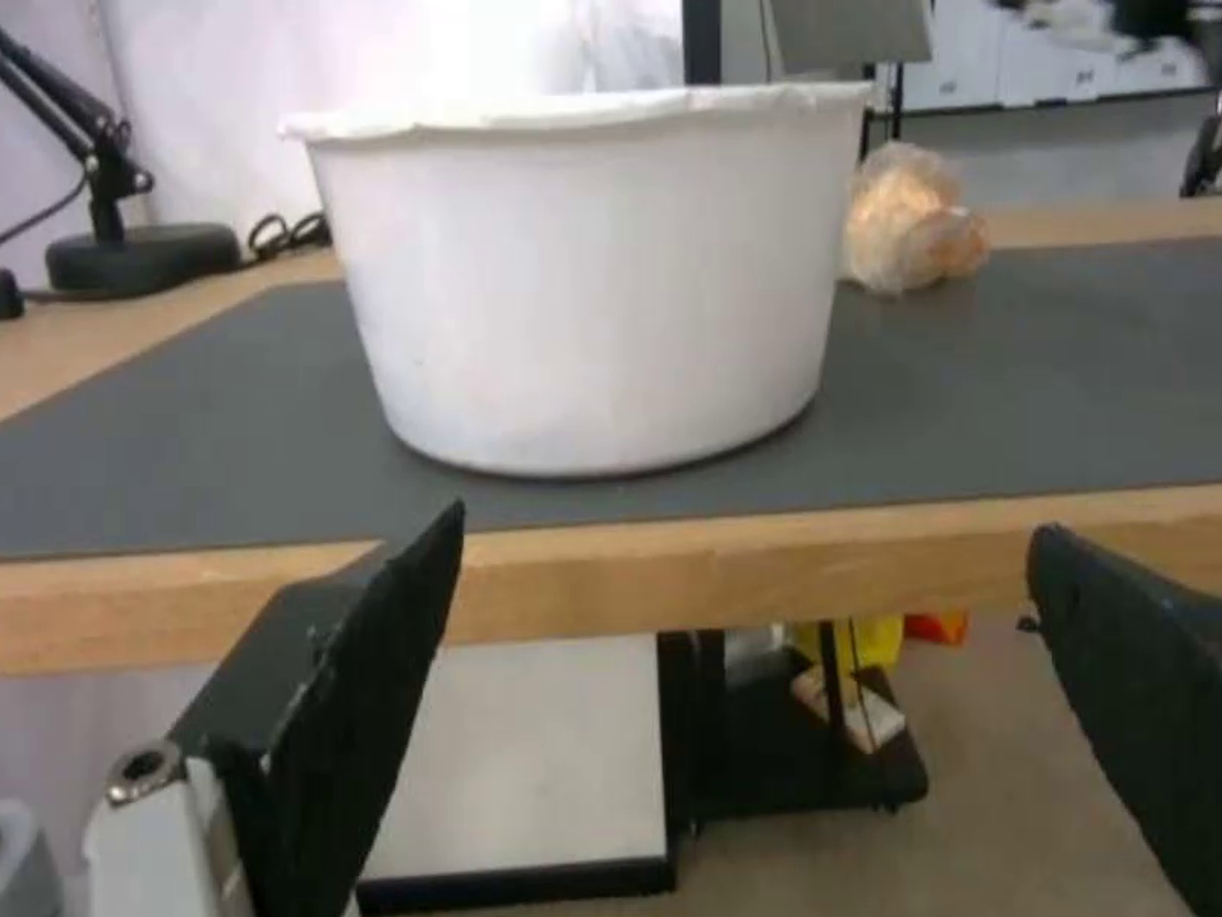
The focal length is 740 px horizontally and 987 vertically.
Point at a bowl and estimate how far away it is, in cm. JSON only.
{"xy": [590, 274], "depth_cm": 23.8}
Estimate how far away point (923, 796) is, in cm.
125.3
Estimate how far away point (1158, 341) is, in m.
0.390
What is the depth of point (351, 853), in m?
0.096
